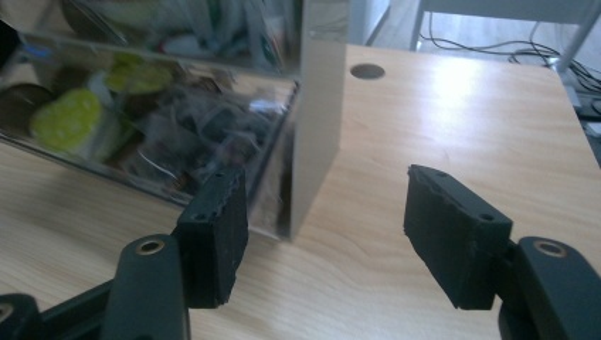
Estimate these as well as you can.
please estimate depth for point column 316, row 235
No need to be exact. 25 cm
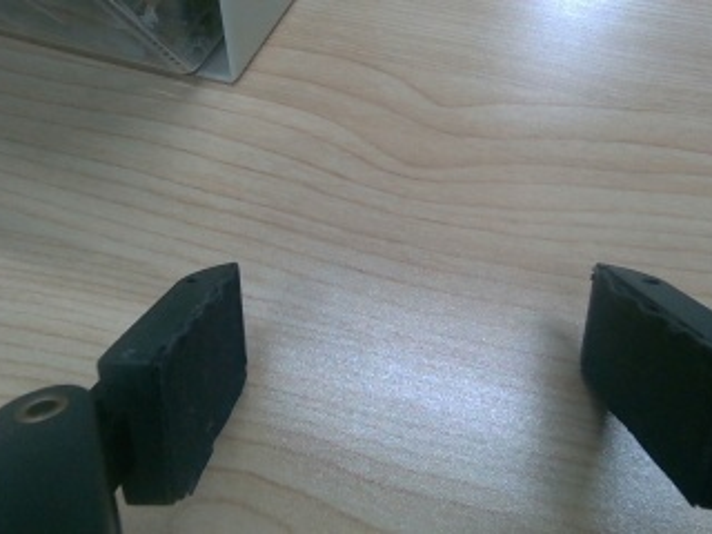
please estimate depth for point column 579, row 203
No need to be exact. 13 cm
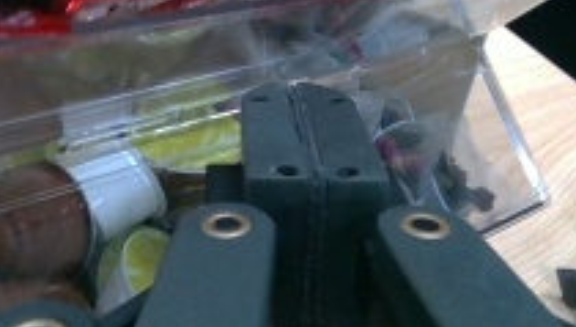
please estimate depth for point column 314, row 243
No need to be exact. 9 cm
